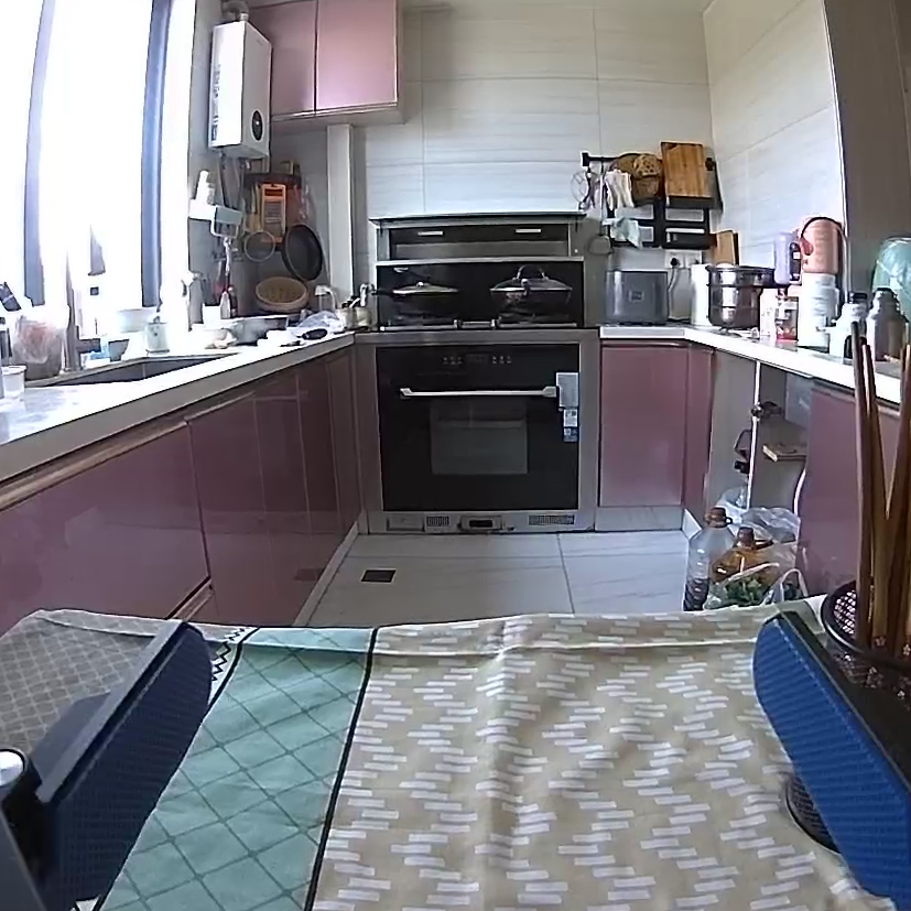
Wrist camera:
Query: The oven @ [485, 416] — depth (feet)? Answer in a sentence.
Result: I'd estimate 8.4 ft.
Query: I'm about to grab the oven @ [485, 416]. How wide is it (feet)? Tell me briefly.
Result: About 2.7 ft, judging by the image.
